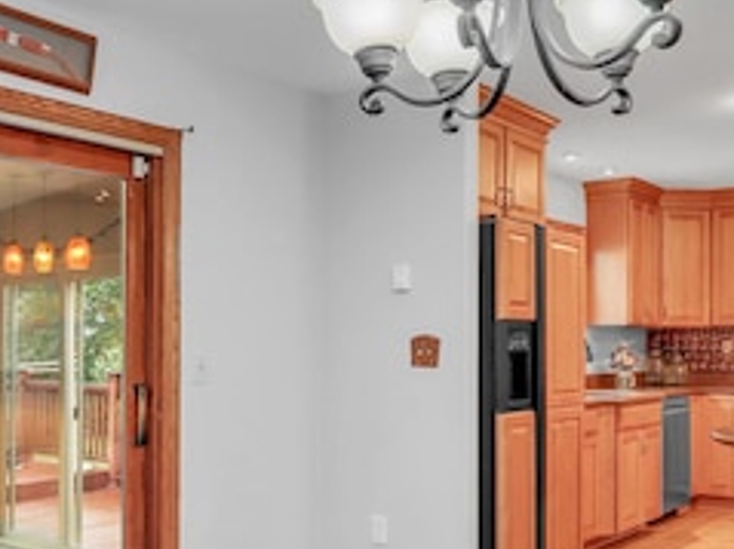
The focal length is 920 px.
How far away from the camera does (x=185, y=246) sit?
3827 mm

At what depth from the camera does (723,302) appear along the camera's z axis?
735 cm

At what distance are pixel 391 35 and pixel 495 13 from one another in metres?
0.25

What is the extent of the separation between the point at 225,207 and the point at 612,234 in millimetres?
3895

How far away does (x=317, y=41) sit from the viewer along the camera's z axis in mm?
3793

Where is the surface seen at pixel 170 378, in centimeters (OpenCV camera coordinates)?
(-81, 43, 370)

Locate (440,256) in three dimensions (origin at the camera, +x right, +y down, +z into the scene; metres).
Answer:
(0.33, -0.07, 4.23)

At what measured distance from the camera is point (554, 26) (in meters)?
3.63

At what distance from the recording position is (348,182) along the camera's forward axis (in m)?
4.52

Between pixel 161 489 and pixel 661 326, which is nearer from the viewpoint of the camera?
pixel 161 489

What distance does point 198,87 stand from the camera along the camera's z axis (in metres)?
3.94

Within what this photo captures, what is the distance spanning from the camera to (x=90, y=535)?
11.8 feet

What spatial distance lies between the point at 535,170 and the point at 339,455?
1767 mm

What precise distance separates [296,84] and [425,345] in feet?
4.54

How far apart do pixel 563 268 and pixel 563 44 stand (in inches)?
58.7

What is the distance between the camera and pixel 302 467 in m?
4.36

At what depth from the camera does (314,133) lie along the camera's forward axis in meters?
4.57

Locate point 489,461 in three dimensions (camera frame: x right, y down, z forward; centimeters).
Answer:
(55, 86, 414)

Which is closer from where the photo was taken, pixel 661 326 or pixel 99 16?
pixel 99 16

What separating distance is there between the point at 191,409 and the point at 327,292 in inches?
40.4

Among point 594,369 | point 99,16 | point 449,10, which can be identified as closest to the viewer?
point 449,10

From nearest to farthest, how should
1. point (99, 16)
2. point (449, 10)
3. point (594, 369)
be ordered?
point (449, 10)
point (99, 16)
point (594, 369)

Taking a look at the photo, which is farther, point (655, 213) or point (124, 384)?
point (655, 213)
